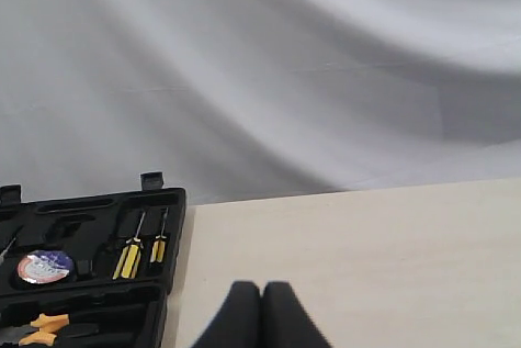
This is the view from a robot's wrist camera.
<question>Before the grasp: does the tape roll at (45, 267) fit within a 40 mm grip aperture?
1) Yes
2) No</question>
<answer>2) No</answer>
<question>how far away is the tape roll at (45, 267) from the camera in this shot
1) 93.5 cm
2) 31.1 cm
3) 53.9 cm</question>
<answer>3) 53.9 cm</answer>
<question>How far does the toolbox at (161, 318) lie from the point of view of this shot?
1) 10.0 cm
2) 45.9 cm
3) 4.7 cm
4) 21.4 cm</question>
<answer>2) 45.9 cm</answer>
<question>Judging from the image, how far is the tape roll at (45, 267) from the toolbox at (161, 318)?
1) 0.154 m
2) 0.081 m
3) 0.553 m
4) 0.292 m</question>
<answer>1) 0.154 m</answer>
